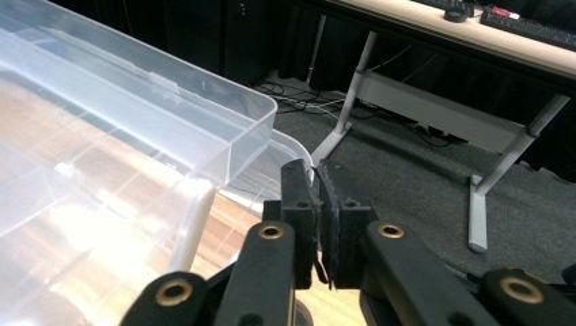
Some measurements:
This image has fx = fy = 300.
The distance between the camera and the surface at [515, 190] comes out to 1.57m.
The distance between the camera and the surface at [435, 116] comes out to 1.40m.
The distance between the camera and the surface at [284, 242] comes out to 0.07m.
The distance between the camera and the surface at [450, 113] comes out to 1.35m.
